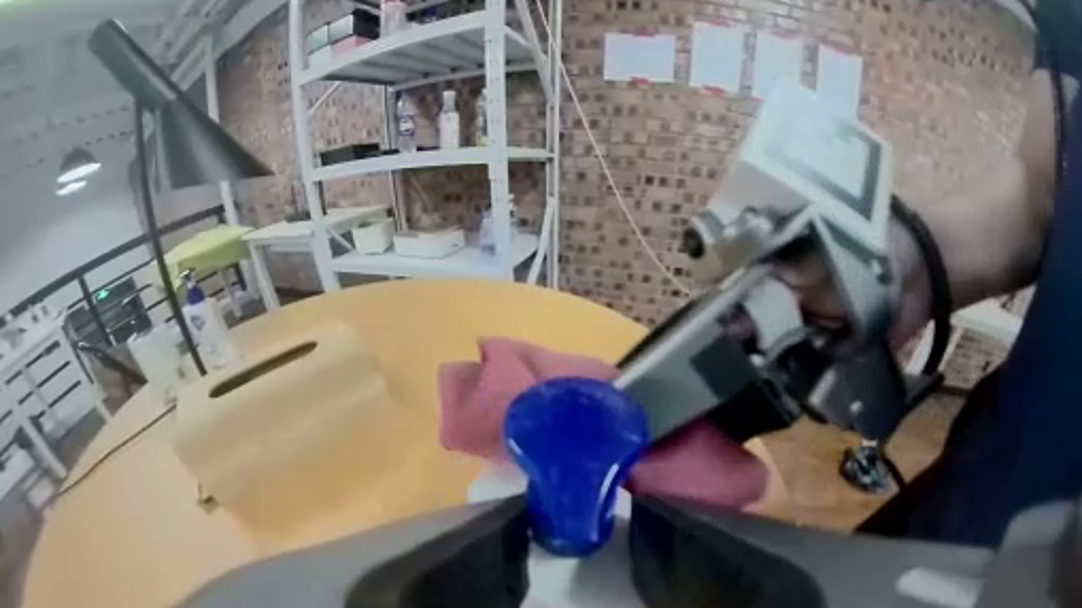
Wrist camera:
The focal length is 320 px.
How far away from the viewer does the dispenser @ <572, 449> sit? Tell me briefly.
Relative to the camera, the dispenser @ <572, 449> sits at a depth of 9.7 cm.
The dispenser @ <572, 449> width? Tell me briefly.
A grasp on the dispenser @ <572, 449> requires a jaw opening of about 4.1 cm.
